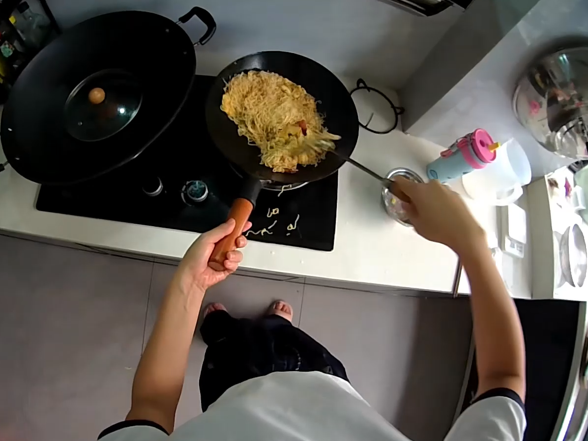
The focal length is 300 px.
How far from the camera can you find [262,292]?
1387 millimetres

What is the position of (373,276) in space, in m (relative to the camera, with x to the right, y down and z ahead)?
(0.195, 0.131, 0.710)

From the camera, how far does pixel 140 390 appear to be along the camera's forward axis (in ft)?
1.103

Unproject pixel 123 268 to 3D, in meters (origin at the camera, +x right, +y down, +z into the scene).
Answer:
(-0.653, 0.182, 1.025)

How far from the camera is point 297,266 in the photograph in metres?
0.666

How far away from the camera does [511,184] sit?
0.676 m

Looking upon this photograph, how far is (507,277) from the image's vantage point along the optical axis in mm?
1000

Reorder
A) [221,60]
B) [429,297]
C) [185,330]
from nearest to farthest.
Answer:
[185,330] → [221,60] → [429,297]

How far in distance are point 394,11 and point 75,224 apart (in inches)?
44.03

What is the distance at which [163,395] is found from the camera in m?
0.351

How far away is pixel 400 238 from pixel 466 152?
287mm

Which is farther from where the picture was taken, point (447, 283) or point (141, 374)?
point (447, 283)

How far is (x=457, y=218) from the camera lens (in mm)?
323

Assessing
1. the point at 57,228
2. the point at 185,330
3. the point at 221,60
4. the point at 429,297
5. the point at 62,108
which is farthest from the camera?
the point at 429,297

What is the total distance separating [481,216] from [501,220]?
0.273ft

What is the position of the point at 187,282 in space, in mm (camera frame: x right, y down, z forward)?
(-153, 90, 412)

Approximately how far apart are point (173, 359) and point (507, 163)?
0.893 metres

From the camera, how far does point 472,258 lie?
30.8cm

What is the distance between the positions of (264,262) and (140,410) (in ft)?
1.301

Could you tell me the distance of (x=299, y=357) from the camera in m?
0.521

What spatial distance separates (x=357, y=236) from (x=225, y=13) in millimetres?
682

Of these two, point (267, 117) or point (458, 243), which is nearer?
point (458, 243)

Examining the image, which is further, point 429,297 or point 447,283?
point 429,297
